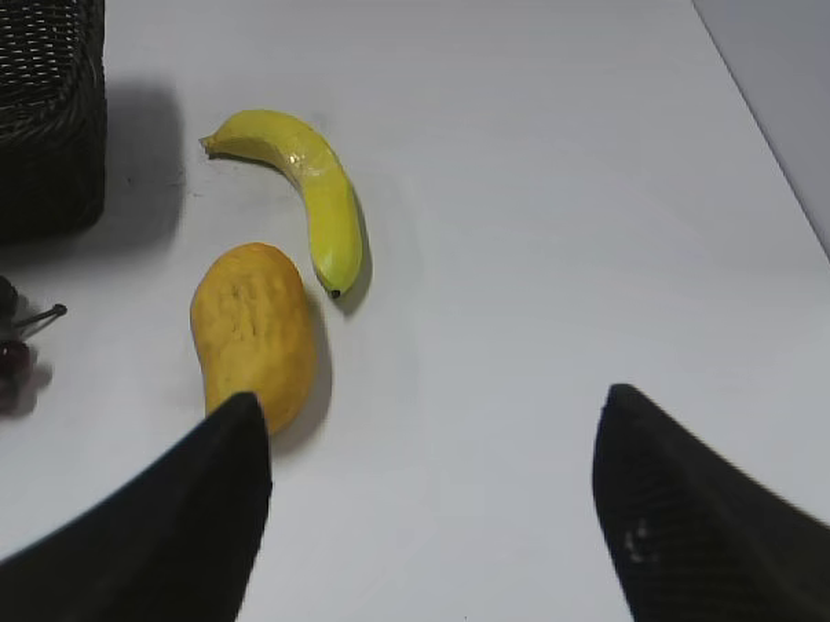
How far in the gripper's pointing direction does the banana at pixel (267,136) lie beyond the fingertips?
Roughly 362 mm.

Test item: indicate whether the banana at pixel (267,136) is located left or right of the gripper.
Left.

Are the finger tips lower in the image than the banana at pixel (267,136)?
Yes.

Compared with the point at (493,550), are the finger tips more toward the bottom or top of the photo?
Top.

